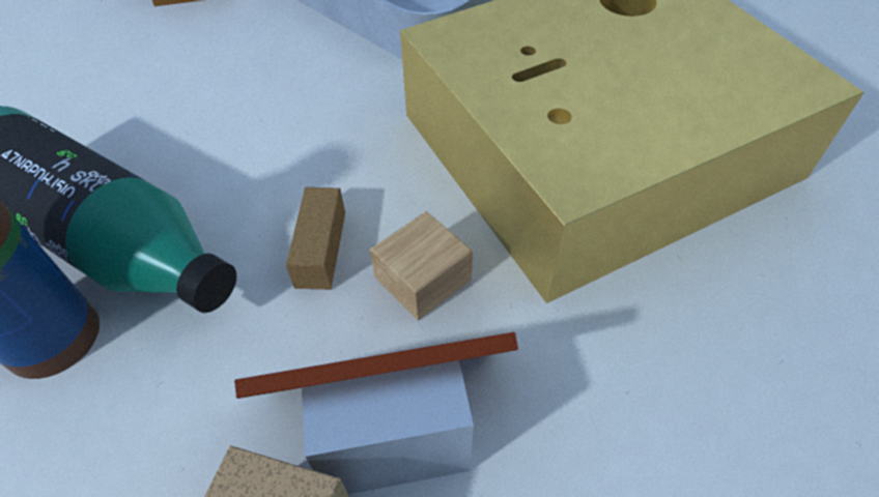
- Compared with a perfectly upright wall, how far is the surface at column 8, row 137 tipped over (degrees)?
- around 87 deg
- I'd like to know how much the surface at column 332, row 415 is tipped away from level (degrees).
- around 0 deg
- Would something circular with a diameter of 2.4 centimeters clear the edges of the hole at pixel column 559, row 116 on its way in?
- no
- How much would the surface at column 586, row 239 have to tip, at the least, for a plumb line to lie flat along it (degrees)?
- around 0 deg
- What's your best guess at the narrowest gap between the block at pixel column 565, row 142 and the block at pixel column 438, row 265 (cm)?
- around 3.1 centimeters
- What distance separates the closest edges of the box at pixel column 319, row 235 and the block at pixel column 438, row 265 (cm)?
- around 2.5 centimeters
